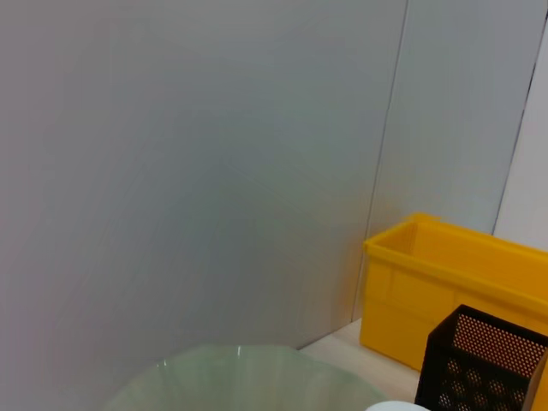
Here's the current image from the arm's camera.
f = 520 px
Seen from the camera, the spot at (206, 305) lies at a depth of 430 millimeters.
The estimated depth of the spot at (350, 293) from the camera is 597 millimeters.
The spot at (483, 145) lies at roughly 755 millimeters from the camera.
